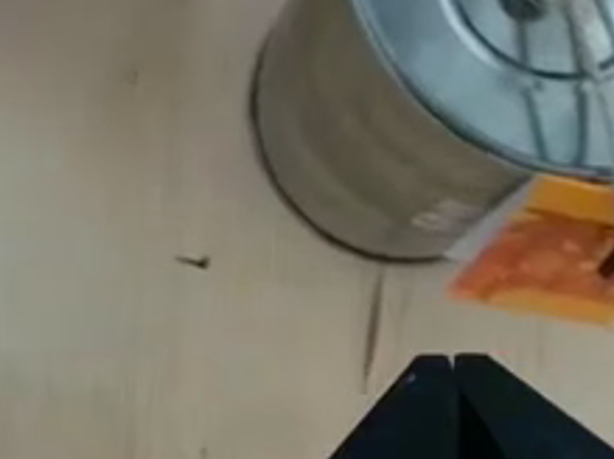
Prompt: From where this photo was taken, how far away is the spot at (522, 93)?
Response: 14.4 cm

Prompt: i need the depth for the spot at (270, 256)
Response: 21.9 cm

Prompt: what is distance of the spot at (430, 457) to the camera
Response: 7.6 cm

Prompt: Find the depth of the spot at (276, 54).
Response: 20.4 cm

